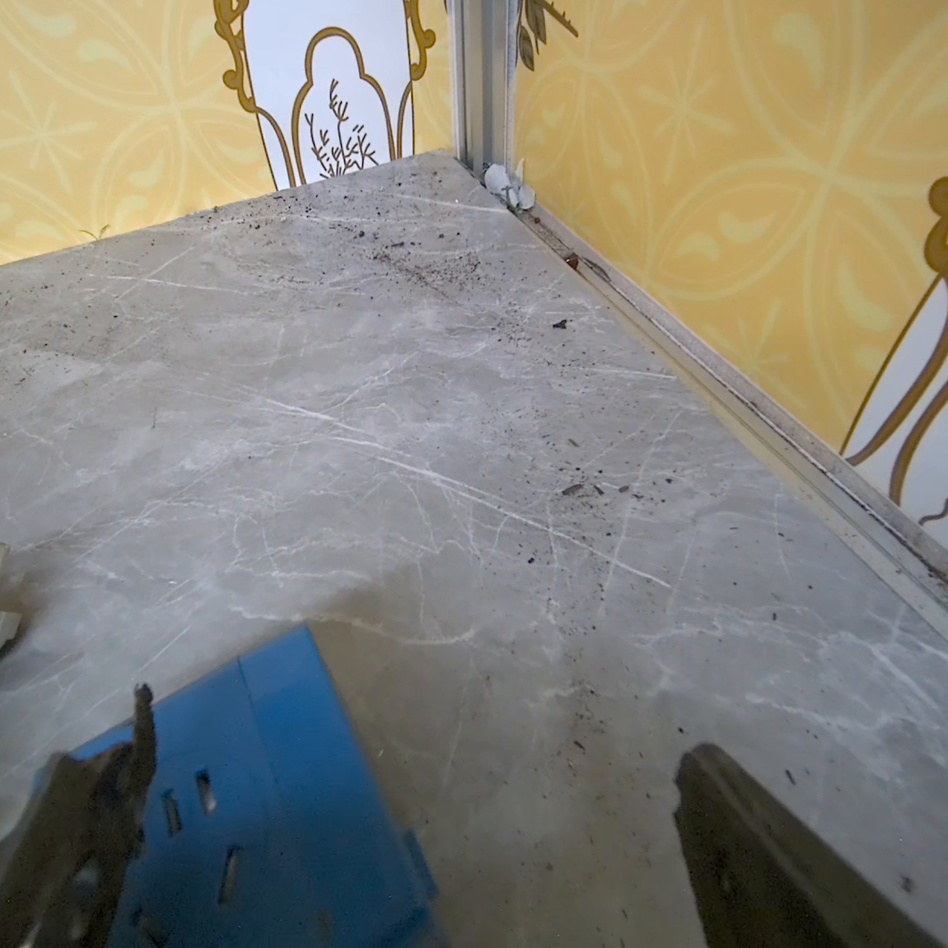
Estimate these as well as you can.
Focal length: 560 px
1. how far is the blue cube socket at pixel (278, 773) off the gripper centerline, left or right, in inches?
Left: 1 in.
